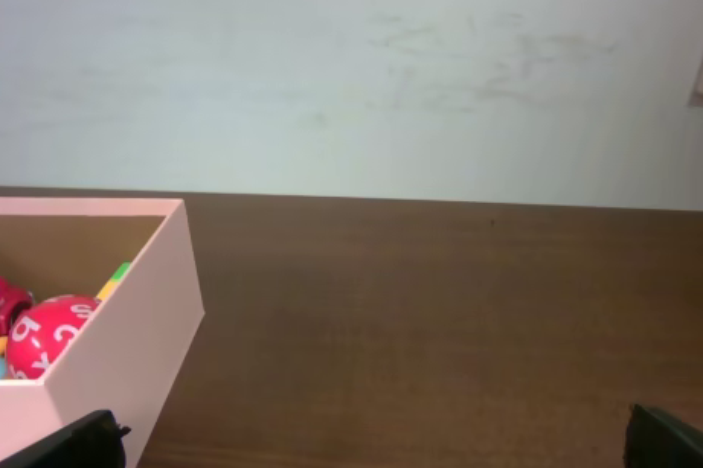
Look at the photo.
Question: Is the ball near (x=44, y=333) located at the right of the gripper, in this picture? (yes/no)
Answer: no

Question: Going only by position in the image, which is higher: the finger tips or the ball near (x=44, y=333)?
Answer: the ball near (x=44, y=333)

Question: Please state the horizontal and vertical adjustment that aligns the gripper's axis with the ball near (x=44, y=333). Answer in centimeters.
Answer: left by 16.1 cm and down by 6.8 cm

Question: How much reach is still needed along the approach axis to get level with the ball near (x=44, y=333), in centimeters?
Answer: 13.8 cm

